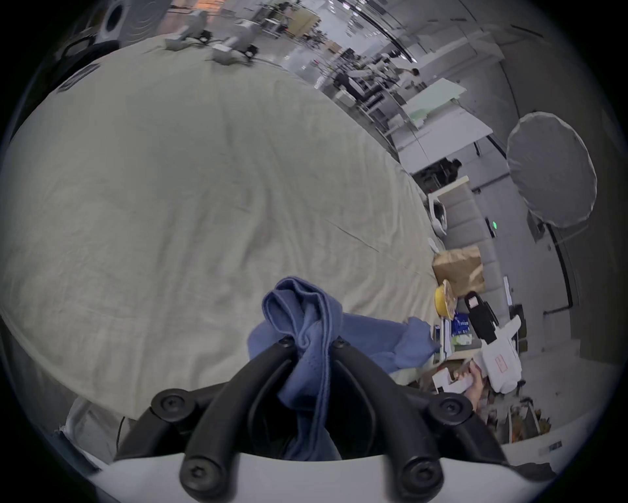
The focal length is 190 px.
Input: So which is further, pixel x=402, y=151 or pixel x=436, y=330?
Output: Pixel x=402, y=151.
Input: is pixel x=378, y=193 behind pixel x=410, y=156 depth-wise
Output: No.
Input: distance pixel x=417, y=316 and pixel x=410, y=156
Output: 324.5 cm.
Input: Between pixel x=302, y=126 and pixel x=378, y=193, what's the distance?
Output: 35.4 cm.
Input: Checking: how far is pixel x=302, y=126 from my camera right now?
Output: 46.9 cm.
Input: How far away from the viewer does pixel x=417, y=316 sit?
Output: 55.7 cm.
